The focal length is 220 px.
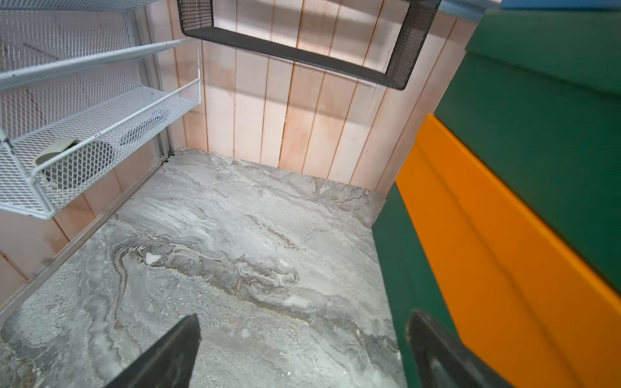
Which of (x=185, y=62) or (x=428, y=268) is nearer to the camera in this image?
(x=428, y=268)

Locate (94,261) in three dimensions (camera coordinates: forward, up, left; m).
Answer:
(0.309, -0.084, 0.301)

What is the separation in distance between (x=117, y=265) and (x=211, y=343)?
0.178m

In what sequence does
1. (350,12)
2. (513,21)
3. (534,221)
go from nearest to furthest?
(534,221)
(513,21)
(350,12)

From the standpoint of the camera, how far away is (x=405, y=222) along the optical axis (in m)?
0.342

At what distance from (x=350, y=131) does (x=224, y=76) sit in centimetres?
30.1

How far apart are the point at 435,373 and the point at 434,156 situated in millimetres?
277

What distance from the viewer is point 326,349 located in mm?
289

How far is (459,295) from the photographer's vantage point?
219 millimetres

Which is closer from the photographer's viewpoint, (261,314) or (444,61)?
(261,314)

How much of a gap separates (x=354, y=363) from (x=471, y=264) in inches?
7.38

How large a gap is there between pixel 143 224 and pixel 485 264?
1.544 feet

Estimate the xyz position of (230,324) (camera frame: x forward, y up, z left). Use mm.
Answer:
(287, -156, 98)

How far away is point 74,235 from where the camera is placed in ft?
1.152

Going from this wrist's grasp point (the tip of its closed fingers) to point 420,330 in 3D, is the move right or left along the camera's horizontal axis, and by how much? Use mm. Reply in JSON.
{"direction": "right", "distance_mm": 46}

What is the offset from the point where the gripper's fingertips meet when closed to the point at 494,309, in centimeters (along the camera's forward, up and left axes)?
(8.7, -3.7, -16.0)

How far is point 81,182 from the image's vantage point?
222mm

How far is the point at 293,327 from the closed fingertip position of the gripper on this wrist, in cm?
23.6

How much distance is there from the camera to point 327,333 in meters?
0.304

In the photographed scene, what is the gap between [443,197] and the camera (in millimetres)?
263

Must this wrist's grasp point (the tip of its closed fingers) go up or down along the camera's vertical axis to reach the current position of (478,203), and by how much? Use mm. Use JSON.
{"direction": "up", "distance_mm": 46}

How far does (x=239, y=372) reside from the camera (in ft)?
0.831

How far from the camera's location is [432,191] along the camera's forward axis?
0.936ft

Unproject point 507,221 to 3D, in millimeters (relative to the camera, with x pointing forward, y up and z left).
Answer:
(183, -18, -171)

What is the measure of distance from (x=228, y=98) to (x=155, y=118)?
0.652 ft

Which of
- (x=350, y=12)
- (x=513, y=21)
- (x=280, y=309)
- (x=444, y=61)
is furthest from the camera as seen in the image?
(x=444, y=61)

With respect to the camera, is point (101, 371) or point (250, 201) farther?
point (250, 201)
